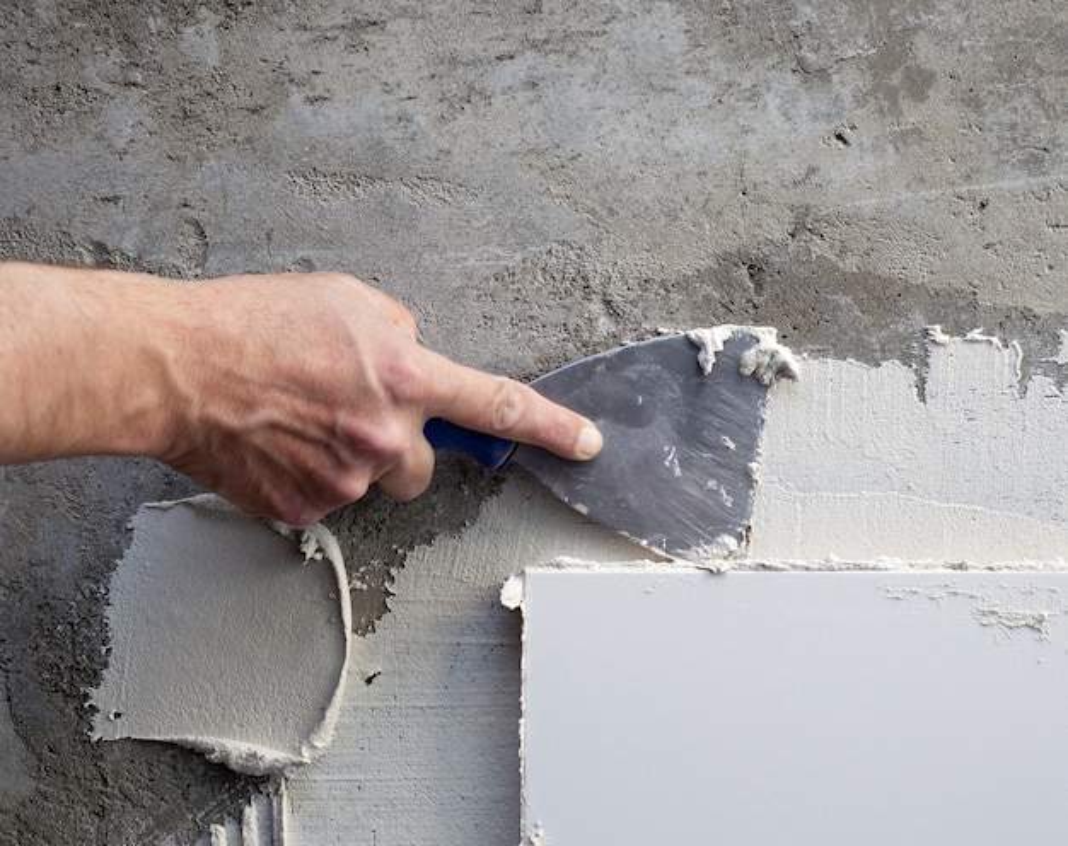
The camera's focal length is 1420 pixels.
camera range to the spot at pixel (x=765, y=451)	24.2 in.
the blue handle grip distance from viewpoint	23.8 in.
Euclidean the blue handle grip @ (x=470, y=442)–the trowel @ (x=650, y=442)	3.1 in.
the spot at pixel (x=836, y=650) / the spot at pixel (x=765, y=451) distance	3.6 in.
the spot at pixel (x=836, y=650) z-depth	23.2 in.
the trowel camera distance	24.2 in.
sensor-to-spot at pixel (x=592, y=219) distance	24.8 in.
